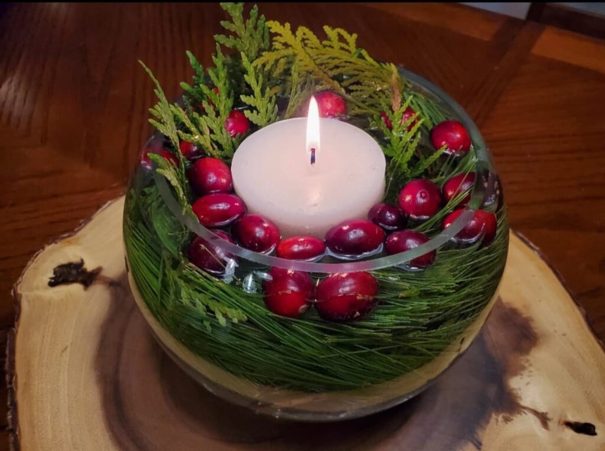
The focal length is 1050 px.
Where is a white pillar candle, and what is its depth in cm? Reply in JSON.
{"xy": [305, 181], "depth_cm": 48.8}
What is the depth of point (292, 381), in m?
0.454
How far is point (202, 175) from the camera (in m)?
0.488
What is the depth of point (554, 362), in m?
0.549
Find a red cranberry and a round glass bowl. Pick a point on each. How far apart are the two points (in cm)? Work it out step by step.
Red cranberry: pixel (346, 296), depth ≈ 43.6 cm
Round glass bowl: pixel (317, 343), depth ≈ 44.2 cm
Difference across the image ≈ 2.3 cm
Depth difference = 44.2 - 43.6 = 0.6 cm
Distance = sqrt(difference across the image^2 + depth difference^2) = sqrt(2.3^2 + 0.6^2) = 2.4 cm
